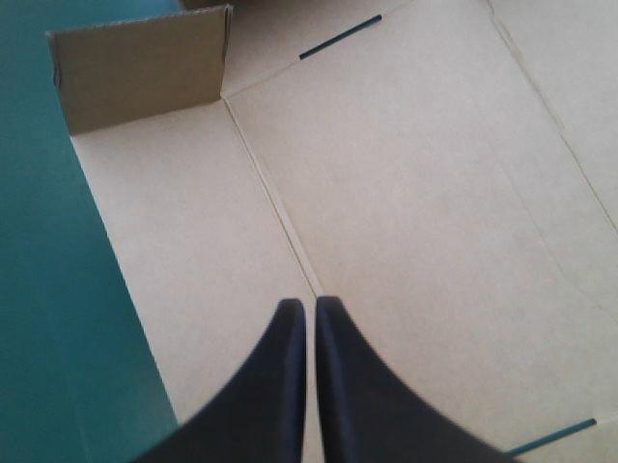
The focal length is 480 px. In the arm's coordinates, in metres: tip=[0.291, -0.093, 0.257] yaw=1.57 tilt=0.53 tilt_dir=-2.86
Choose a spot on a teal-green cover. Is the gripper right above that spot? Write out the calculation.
Teal-green cover: pixel (84, 399)
Spot straight below the gripper: (357, 297)
Gap right in the picture ~ -0.185 m
Gap up in the picture ~ -0.062 m
Picture right, in the arm's axes = (cos(yaw), sin(yaw)) = (cos(1.57), sin(1.57)) = (0.001, 1.000)
Picture up, in the arm's axes = (-sin(yaw), cos(yaw)) = (-1.000, 0.001)
Move = gap right * picture right + gap up * picture up = -0.185 * (0.001, 1.000) + (-0.062) * (-1.000, 0.001) = (0.062, -0.185) m
New position = tip + move = (0.291, -0.093) + (0.062, -0.185) = (0.353, -0.278) m
Length of the move = sqrt(0.062**2 + (-0.185)**2) = 0.195 m
Lined up (within 0.02 m)? 0.195 >= 0.02, so no
